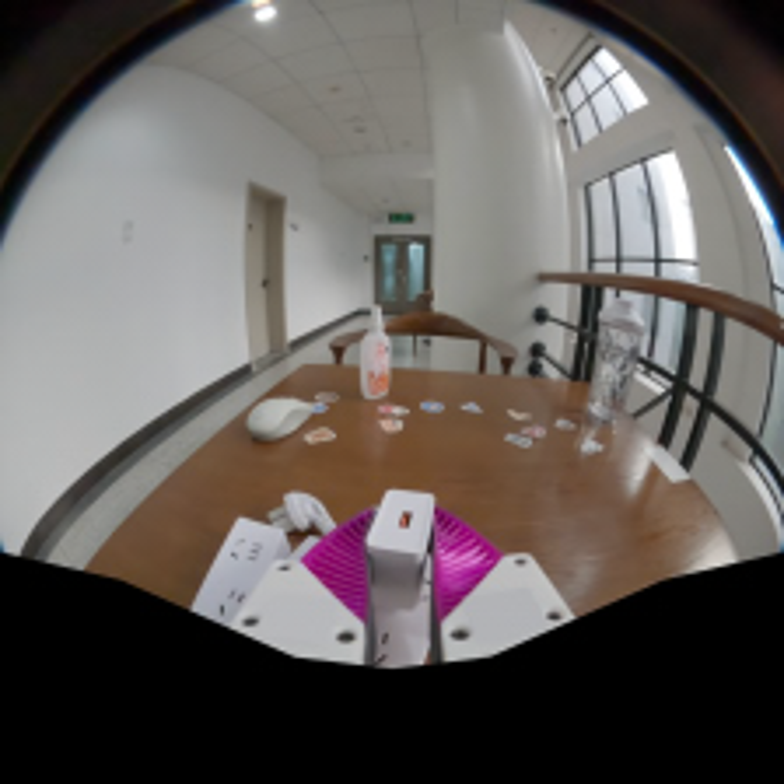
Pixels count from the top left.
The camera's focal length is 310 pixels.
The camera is 20.0 cm above the table.
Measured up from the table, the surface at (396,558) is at 8.9 cm.
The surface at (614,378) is 8.1 cm above the table.
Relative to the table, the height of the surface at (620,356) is 11.8 cm.
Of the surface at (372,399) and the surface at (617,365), the surface at (617,365) is higher.
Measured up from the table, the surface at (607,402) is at 3.8 cm.
